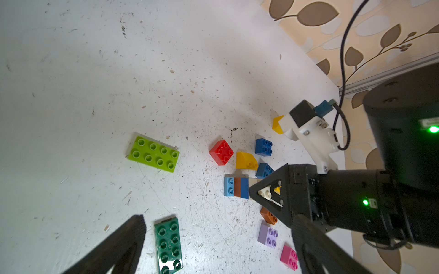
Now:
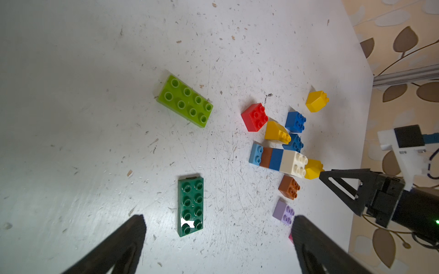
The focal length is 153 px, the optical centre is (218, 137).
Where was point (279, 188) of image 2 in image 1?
[260, 211]
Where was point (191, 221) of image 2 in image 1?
[170, 262]
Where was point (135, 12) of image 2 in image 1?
[103, 94]
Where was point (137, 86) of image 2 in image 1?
[109, 151]
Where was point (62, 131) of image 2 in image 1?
[44, 203]
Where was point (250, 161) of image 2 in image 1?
[224, 192]
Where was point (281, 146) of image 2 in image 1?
[253, 173]
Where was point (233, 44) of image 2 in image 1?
[193, 96]
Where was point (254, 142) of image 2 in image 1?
[225, 174]
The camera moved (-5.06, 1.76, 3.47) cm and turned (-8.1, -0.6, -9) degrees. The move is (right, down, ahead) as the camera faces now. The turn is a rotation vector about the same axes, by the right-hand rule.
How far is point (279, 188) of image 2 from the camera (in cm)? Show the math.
Same point in image 1: (260, 211)
Lens distortion: small, but non-square pixels can throw off triangulation
Estimated depth ~ 30.2 cm
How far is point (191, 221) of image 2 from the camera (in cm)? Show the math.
Same point in image 1: (170, 262)
Lens distortion: small, but non-square pixels can throw off triangulation
Estimated depth ~ 19.3 cm
